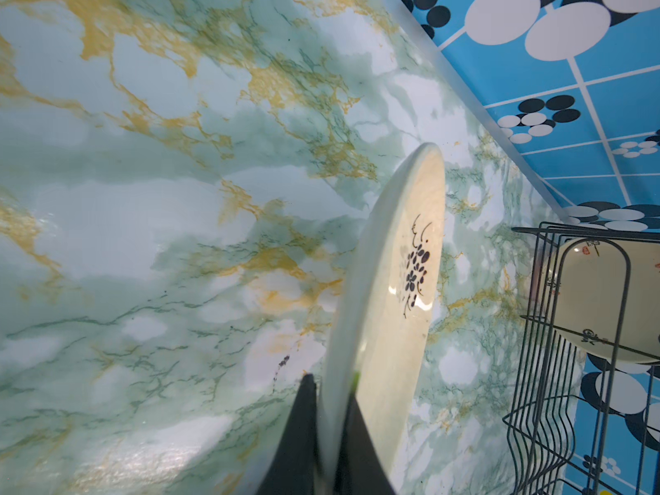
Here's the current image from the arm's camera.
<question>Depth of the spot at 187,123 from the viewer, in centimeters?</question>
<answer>13.4cm.</answer>
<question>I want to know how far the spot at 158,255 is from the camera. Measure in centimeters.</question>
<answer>13.4cm.</answer>
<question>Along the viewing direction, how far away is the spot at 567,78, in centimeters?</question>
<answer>28.0cm.</answer>
